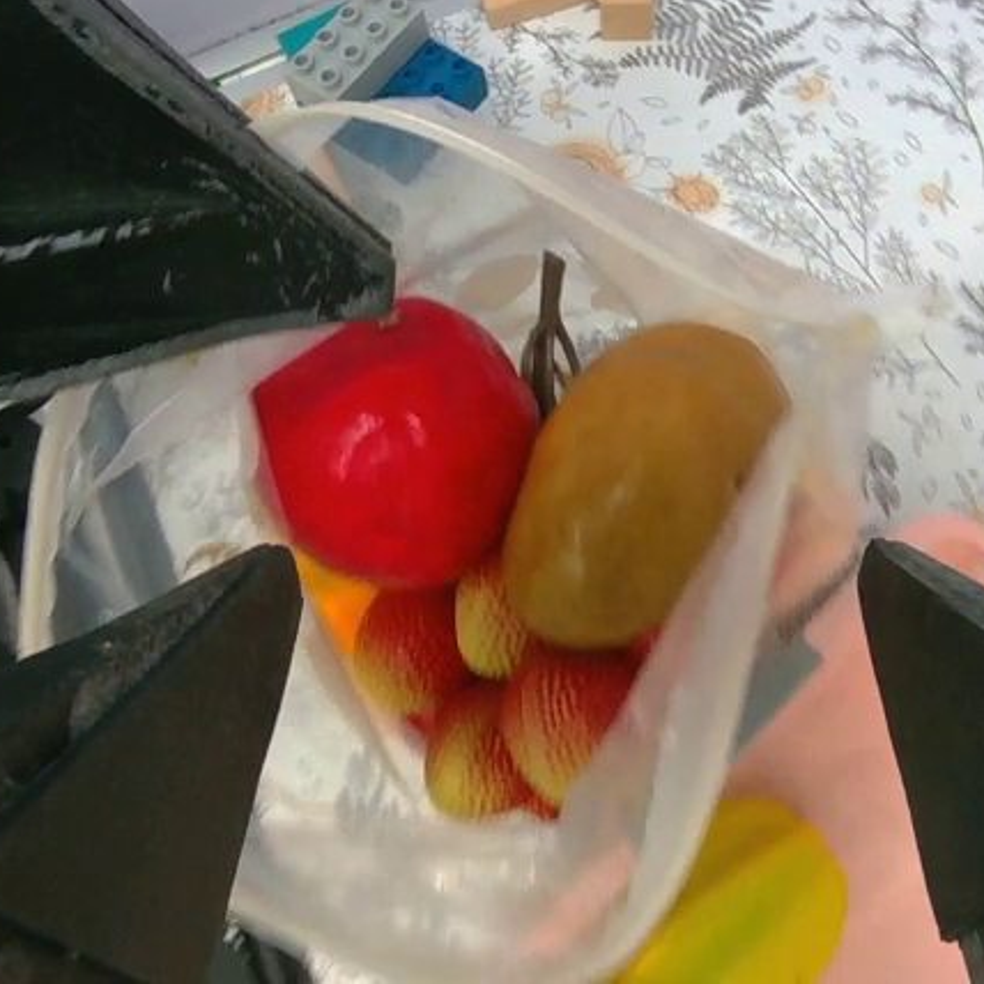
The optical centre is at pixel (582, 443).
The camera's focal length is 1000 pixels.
How would the fingertips need to move, in millimetres along the camera axes x right, y down, z forward, to reach the red pomegranate? Give x, y, z.
Answer:
[-41, -26, 78]
